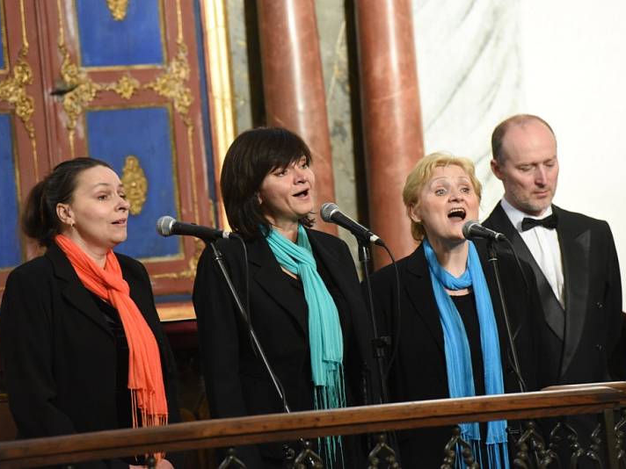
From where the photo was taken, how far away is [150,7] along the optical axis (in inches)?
571

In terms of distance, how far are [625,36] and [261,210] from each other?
7.85 metres

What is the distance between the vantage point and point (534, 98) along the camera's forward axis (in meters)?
14.8

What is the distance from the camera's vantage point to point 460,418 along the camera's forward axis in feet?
19.7

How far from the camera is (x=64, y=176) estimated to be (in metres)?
7.79

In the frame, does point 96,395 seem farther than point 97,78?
No

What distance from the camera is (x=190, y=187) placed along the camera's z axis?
14327 mm

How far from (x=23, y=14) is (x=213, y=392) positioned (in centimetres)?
766

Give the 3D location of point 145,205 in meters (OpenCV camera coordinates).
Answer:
(-1.04, -0.18, 14.31)

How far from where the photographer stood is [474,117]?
14509 mm

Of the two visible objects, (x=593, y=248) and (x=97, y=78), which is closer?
(x=593, y=248)

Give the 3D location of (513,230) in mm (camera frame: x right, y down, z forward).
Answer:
(740, -15, 8563)

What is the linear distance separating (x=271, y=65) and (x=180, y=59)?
2.91ft

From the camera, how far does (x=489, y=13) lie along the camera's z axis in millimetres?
14697

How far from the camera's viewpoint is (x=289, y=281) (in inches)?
286

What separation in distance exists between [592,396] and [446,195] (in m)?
1.91

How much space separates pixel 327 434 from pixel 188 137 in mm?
8790

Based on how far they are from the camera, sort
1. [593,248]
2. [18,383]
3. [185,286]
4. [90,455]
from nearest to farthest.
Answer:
[90,455]
[18,383]
[593,248]
[185,286]

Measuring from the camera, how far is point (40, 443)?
5363 millimetres

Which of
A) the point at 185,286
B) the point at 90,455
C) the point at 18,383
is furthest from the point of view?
the point at 185,286

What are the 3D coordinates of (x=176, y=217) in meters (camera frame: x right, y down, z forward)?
(-0.84, -0.11, 14.28)

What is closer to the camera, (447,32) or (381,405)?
(381,405)

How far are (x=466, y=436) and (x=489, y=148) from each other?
7172mm
